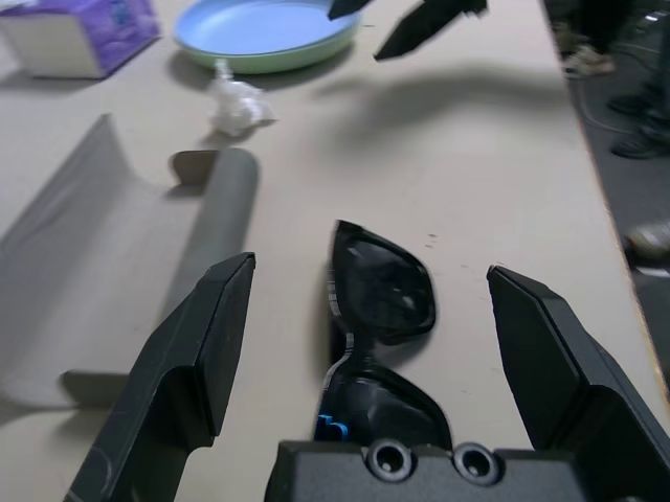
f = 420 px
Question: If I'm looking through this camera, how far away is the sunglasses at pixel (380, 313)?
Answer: About 17.4 centimeters from the camera.

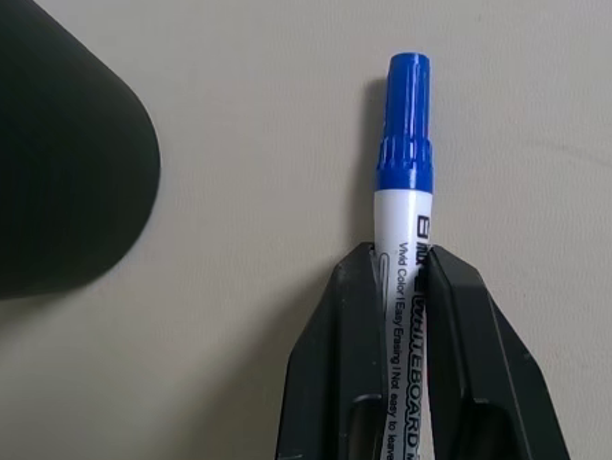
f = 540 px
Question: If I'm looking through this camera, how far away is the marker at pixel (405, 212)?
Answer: About 12.2 centimeters from the camera.

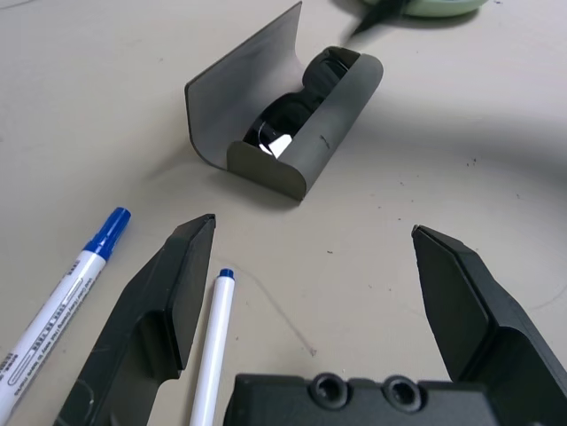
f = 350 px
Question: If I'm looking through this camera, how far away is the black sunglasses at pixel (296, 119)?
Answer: About 24.5 centimeters from the camera.

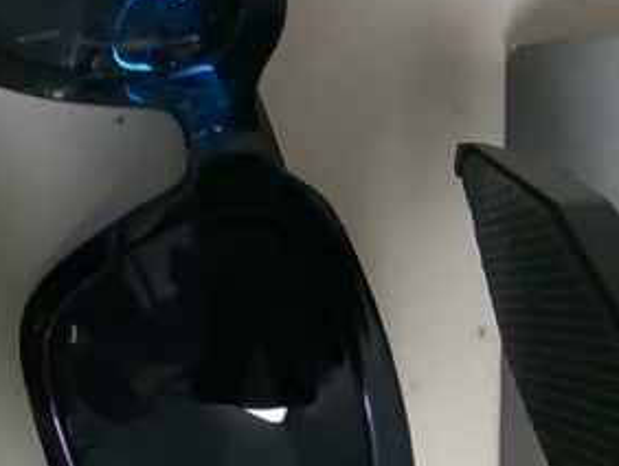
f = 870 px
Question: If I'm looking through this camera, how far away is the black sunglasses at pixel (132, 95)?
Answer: About 13.0 centimeters from the camera.

